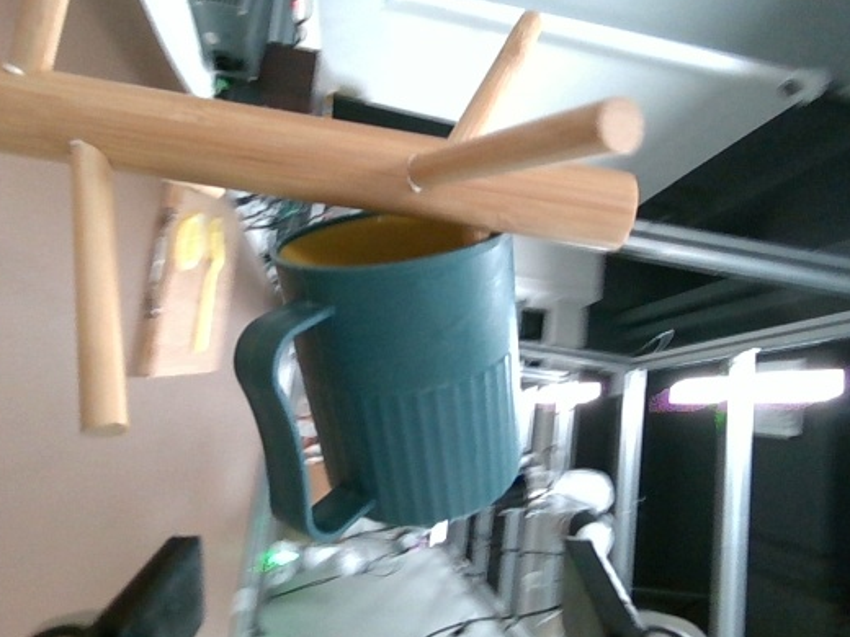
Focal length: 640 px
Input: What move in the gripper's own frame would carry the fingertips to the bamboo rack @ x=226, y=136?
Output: 0.043 m left, 0.109 m up, 0.016 m forward
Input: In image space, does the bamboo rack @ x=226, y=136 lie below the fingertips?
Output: No
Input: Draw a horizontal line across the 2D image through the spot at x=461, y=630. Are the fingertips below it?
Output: No
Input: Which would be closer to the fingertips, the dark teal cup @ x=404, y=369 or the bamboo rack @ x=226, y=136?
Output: The dark teal cup
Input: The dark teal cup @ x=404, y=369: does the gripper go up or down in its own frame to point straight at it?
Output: Up
